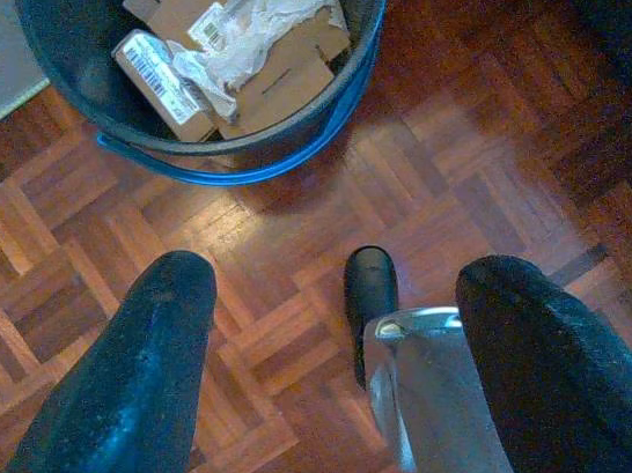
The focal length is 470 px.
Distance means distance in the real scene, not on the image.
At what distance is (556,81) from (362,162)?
0.906 ft

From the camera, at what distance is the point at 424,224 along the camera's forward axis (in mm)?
627

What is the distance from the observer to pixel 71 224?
64.2cm

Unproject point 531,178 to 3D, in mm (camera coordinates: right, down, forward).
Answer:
(285, -76, 624)

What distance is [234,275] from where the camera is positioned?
0.636 m

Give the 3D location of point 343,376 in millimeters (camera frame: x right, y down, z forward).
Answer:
(36, 193, 632)

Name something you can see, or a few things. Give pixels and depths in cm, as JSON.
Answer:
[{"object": "small labelled box", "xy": [163, 79], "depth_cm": 46.9}]

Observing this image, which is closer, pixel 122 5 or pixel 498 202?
pixel 122 5

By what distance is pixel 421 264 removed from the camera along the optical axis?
62.7 cm

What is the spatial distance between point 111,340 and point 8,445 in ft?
2.517

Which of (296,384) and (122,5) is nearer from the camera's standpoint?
(122,5)

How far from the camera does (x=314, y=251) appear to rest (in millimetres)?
632

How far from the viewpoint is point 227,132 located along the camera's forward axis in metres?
0.473

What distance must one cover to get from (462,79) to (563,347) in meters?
0.623

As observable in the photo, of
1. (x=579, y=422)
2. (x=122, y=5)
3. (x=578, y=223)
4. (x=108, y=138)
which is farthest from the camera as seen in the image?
(x=578, y=223)

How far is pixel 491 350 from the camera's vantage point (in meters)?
0.090

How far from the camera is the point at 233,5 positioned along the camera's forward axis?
1.581 feet

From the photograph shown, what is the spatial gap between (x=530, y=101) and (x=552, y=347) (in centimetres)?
64.0
